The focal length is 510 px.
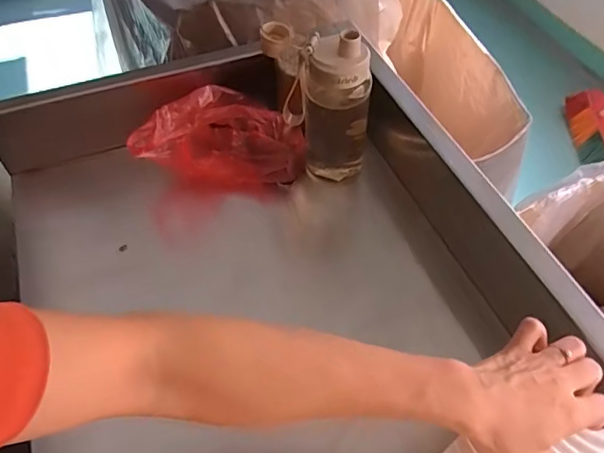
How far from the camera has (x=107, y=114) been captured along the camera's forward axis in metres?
0.69

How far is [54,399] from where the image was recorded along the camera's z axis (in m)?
0.28

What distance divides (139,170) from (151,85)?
132 mm

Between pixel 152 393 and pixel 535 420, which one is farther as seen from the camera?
pixel 535 420

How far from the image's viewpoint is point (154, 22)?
2.755 feet

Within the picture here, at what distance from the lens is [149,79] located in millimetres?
687

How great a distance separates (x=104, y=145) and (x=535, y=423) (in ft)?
2.07

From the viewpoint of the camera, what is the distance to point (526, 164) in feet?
7.06

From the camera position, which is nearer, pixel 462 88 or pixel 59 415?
pixel 59 415

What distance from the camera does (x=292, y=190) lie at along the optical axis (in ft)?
2.34

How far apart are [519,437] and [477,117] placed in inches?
41.54

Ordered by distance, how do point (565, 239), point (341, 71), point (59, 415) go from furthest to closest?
point (565, 239) > point (341, 71) > point (59, 415)

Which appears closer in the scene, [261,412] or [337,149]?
[261,412]

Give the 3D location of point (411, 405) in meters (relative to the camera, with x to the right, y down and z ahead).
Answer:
(0.073, 0.119, 0.336)

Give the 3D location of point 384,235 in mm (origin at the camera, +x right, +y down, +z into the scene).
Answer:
(109, 12, 664)

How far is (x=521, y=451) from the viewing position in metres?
0.35

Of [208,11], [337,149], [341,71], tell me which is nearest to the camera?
[341,71]

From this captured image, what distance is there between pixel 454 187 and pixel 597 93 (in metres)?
1.78

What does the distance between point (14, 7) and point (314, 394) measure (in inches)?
103.38

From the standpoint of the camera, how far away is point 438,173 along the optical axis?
629mm

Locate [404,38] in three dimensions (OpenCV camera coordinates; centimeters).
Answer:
(30.0, -55.0, 148.2)

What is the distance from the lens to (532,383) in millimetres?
373

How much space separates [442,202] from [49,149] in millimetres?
534
